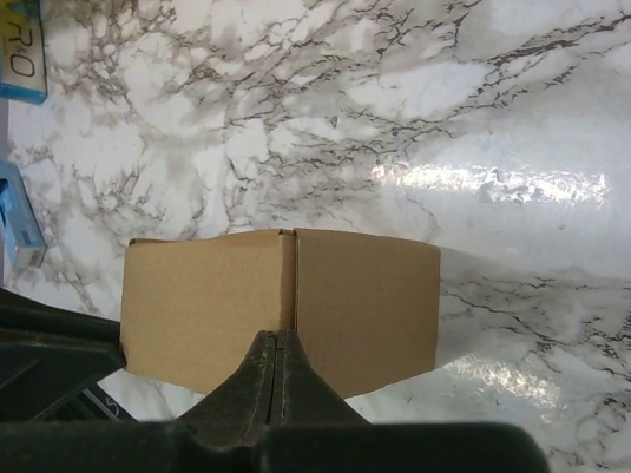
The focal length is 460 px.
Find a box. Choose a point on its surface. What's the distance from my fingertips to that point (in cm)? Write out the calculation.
Where the fingertips would meet: pixel (281, 341), depth ≈ 14.9 cm
Box: pixel (359, 294), depth ≈ 17.0 cm
Forward = object depth - fingertip depth = 17.0 - 14.9 = 2.1 cm
Right of the fingertips ≈ 2.8 cm
Down from the fingertips ≈ -1.4 cm
Total distance = √(forward² + right² + down²) = √(2.1² + 2.8² + (-1.4)²) = 3.8 cm
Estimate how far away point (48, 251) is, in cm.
57.1
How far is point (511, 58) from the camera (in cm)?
19.6
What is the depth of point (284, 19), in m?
0.284
